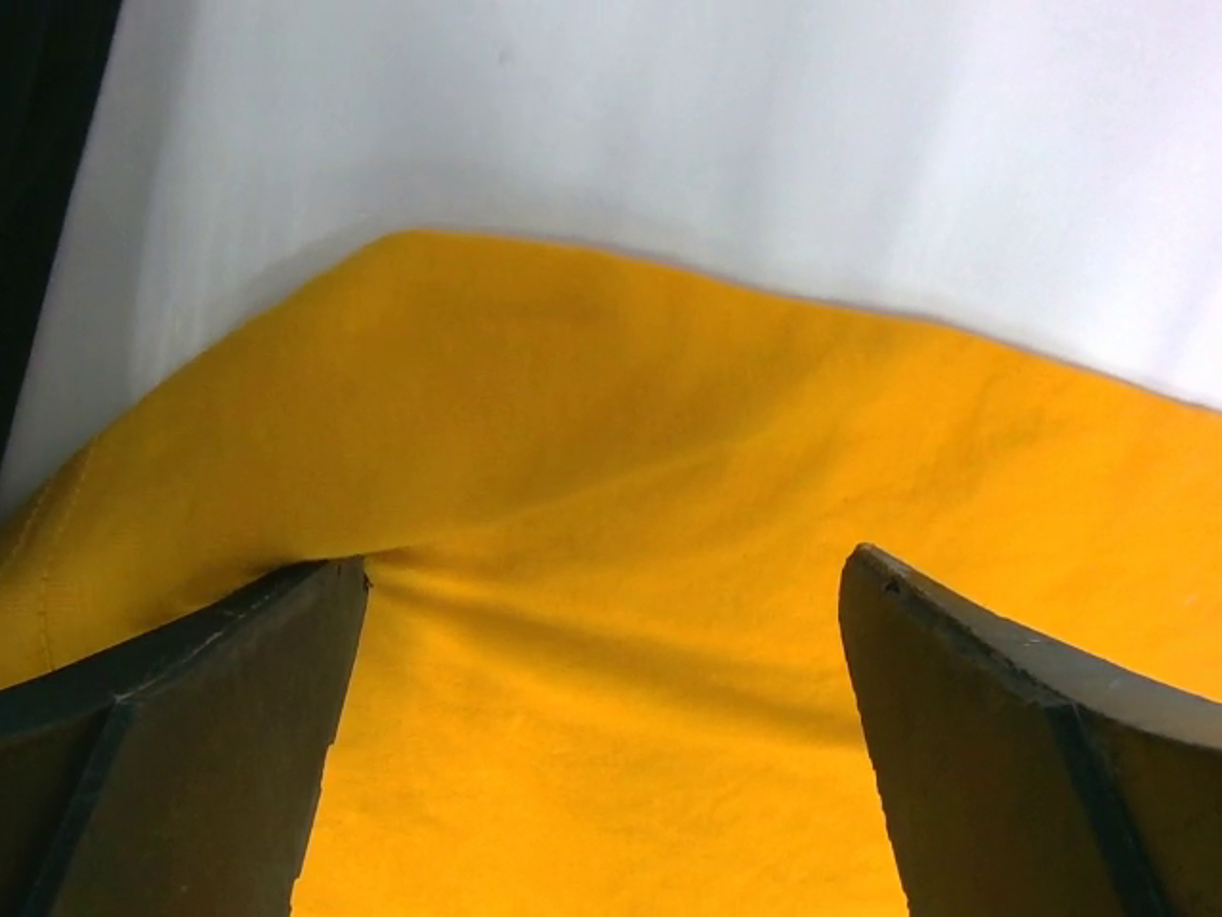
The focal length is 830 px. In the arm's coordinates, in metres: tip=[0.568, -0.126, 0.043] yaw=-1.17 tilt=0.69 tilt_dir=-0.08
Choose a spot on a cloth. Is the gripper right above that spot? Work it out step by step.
Cloth: pixel (627, 438)
Where the gripper would land: (565, 537)
Error right in the image ~ 0.012 m
Error up in the image ~ 0.020 m
Image right, in the arm's axes = (cos(yaw), sin(yaw)) = (cos(-1.17), sin(-1.17)) = (0.390, -0.921)
Image up, in the arm's axes = (-sin(yaw), cos(yaw)) = (0.921, 0.390)
Move = error right * image right + error up * image up = 0.012 * (0.390, -0.921) + 0.020 * (0.921, 0.390) = (0.023, -0.003) m
Goal = tip + move = (0.568, -0.126) + (0.023, -0.003) = (0.591, -0.129) m
Distance to move = sqrt(0.023**2 + (-0.003)**2) = 0.023 m
Lined up (within 0.02 m)? 0.023 >= 0.02, so no
